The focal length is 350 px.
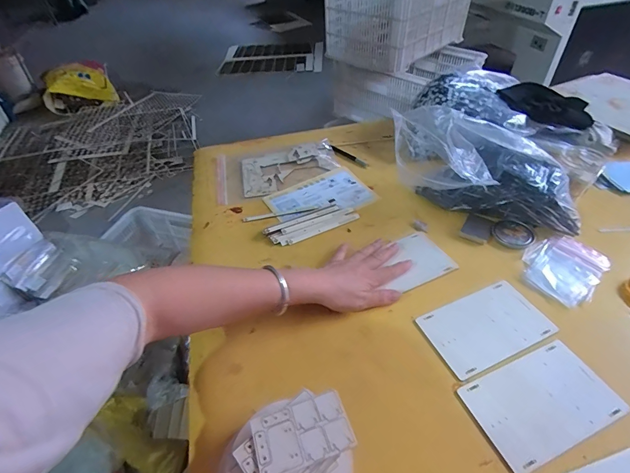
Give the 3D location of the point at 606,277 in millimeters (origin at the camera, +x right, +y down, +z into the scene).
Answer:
(451, 63, 537)

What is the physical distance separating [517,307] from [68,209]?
2.357 meters

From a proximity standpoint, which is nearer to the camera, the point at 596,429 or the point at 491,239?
the point at 596,429

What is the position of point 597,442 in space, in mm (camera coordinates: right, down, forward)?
(312, 228, 383)

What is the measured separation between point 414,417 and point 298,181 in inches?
20.69

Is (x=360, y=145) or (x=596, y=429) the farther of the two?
(x=360, y=145)

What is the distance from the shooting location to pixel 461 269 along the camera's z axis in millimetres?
571

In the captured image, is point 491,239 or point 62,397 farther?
point 491,239

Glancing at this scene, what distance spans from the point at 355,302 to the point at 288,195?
329 millimetres

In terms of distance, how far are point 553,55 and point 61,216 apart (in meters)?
3.022

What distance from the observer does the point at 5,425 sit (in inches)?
7.72

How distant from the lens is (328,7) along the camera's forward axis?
154.5 centimetres

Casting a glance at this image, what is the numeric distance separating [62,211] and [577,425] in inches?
96.79

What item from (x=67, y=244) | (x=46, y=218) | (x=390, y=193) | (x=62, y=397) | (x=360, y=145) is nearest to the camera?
(x=62, y=397)

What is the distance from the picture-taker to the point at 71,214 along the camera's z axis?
6.763 ft

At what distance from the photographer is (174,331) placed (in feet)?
1.265

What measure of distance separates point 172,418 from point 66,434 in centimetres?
68.2

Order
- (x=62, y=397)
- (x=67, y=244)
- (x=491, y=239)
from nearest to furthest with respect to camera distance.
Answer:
(x=62, y=397) → (x=491, y=239) → (x=67, y=244)

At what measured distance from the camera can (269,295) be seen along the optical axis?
44.0 centimetres

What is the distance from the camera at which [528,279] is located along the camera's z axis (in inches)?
21.53

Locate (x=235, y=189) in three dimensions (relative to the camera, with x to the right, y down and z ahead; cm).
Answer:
(-17.5, -10.3, 76.1)

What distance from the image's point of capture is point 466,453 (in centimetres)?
38.2

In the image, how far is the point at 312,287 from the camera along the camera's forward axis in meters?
0.475
